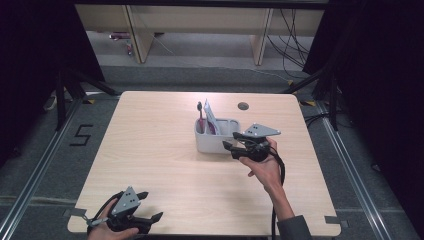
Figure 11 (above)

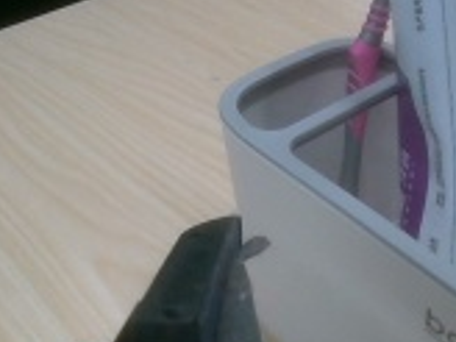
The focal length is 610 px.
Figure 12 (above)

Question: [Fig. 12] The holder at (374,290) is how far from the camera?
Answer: about 0.170 m

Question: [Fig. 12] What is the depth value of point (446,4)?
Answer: about 0.172 m

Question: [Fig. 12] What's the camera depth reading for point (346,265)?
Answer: about 0.176 m

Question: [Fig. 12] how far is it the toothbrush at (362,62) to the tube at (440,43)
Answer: about 0.047 m

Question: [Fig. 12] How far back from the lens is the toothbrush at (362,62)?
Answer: about 0.220 m

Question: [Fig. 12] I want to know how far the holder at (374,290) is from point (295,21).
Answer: about 0.367 m

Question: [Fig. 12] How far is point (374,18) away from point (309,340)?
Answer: about 0.123 m

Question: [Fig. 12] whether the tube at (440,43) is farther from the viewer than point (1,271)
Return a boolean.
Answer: false

